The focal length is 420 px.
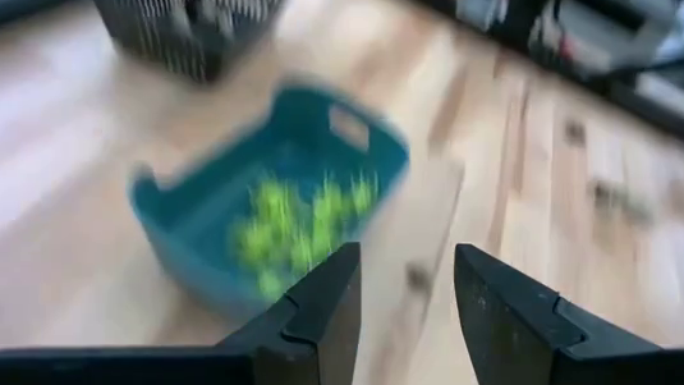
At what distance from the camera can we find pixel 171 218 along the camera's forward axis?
241 millimetres

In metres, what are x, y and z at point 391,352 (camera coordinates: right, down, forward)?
(0.029, 0.093, 0.241)

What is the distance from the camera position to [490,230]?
327 mm

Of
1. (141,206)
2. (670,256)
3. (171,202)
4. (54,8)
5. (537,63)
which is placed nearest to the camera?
(141,206)

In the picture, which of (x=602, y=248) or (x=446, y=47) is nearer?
(x=602, y=248)

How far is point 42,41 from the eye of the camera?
321mm

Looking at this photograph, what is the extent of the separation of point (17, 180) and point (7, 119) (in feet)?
0.169

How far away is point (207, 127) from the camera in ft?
1.028

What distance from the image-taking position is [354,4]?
50.9 centimetres

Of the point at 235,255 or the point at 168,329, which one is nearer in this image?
the point at 168,329

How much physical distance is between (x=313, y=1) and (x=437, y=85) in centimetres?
17.6

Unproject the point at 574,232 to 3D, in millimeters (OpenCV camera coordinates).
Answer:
(209, 36, 356)

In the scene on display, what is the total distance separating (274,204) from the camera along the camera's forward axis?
10.78 inches

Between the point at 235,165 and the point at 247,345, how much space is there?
23.0cm

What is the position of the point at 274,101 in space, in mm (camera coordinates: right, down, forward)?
(-45, -61, 283)

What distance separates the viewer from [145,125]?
0.298m

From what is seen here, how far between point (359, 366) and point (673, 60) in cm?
55.0

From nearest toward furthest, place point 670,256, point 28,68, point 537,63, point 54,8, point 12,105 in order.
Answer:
point 12,105
point 28,68
point 54,8
point 670,256
point 537,63

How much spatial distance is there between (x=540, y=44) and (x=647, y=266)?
333 mm

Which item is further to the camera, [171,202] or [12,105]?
[12,105]

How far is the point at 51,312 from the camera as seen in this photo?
0.685 ft

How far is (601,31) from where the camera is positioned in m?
0.769

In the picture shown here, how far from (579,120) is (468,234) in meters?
0.290
